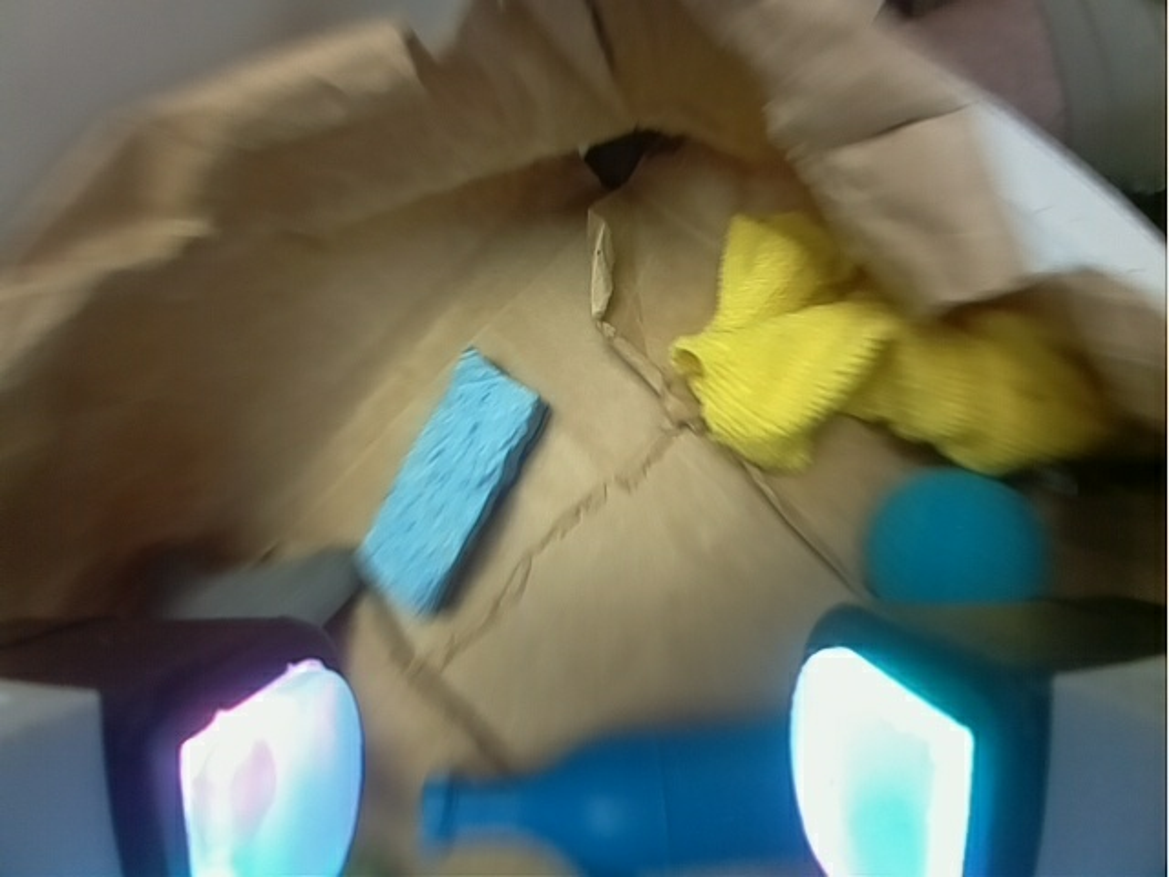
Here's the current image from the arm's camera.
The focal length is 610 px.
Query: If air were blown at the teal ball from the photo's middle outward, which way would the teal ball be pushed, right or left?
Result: Right.
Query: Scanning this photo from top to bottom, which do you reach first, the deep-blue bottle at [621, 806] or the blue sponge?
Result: The blue sponge.
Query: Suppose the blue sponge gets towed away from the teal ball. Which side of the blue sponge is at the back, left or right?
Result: Right.
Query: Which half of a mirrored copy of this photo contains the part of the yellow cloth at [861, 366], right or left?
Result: Left.
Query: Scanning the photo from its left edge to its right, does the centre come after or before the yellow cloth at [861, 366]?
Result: Before.
